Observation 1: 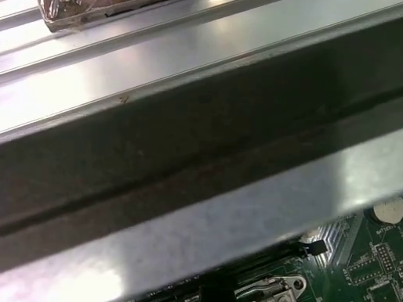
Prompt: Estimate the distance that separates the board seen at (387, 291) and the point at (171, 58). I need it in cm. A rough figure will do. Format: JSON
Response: {"answer_cm": 20}

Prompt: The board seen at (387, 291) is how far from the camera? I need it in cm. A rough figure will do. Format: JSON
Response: {"answer_cm": 18}

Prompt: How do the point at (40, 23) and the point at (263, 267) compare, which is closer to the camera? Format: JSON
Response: {"answer": "point at (263, 267)"}

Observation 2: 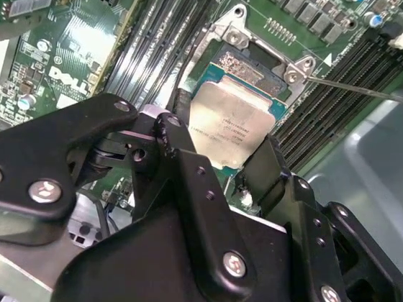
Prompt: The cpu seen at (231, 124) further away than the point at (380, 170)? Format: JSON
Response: {"answer": false}

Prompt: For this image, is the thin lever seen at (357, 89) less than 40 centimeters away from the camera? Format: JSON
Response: {"answer": true}

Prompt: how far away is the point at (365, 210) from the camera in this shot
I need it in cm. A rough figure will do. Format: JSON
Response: {"answer_cm": 17}

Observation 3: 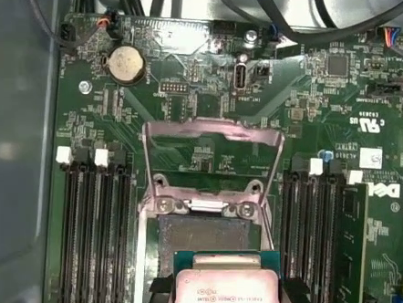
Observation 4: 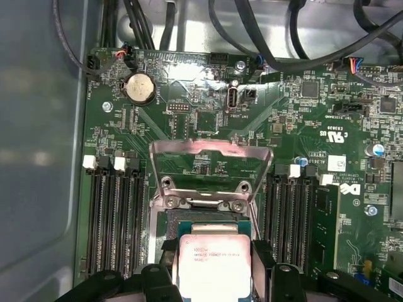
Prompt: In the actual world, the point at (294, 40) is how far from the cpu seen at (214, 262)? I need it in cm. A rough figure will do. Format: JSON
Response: {"answer_cm": 17}

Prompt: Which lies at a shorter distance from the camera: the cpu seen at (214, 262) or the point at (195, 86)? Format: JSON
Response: {"answer": "cpu seen at (214, 262)"}

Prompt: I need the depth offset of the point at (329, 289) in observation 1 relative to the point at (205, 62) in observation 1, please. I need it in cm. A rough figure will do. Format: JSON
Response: {"answer_cm": -5}

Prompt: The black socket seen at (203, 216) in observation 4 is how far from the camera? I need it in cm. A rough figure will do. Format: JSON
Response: {"answer_cm": 15}

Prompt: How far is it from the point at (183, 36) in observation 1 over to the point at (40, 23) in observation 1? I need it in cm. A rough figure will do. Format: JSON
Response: {"answer_cm": 10}

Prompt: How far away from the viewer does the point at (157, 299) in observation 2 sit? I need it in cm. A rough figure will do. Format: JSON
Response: {"answer_cm": 6}

